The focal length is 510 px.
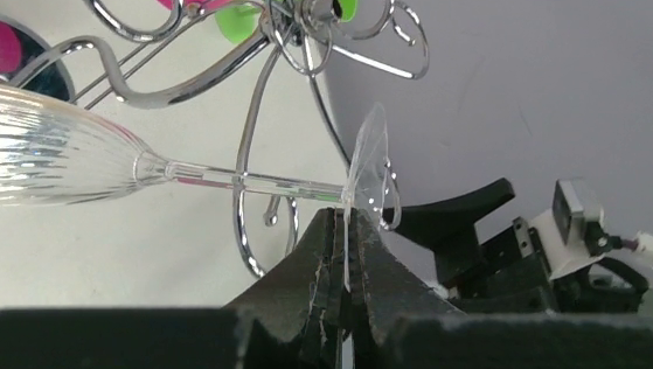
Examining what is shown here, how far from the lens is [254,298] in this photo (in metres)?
0.082

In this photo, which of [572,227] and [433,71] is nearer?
[572,227]

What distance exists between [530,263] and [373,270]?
0.339m

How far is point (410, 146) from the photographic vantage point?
92.3cm

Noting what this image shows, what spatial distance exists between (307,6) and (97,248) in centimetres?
37.4

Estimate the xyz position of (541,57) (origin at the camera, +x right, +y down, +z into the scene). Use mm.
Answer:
(335, -197, 761)

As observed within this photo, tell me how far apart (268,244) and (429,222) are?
313 mm

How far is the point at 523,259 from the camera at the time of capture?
0.401 m

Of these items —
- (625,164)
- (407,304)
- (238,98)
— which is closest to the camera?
(407,304)

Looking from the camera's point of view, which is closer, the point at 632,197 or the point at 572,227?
the point at 572,227

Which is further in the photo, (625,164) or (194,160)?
(625,164)

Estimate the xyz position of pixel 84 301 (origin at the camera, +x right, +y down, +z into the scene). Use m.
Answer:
(-0.226, 0.109, 0.492)

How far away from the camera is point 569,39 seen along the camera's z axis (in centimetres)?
73.3

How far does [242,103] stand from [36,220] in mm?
306

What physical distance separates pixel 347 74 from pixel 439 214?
1.704ft

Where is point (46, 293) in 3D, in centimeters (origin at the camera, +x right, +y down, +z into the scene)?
(-24.6, 9.5, 46.2)

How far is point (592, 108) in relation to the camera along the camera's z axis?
756mm

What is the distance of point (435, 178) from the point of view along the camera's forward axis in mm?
929

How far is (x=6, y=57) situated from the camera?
42.1 cm

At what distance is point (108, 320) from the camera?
35 mm

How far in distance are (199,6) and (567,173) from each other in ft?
2.280

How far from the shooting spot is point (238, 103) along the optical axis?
68.4cm

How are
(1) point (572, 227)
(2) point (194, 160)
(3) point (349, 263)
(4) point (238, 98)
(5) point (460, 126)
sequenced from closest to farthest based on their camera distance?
(3) point (349, 263) < (1) point (572, 227) < (2) point (194, 160) < (4) point (238, 98) < (5) point (460, 126)
